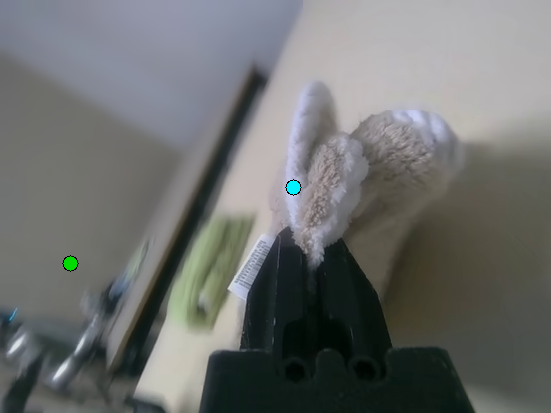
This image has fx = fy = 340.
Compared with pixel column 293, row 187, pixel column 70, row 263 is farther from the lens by 178.8 centimeters.
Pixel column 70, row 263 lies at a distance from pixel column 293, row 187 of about 215.5 centimeters.
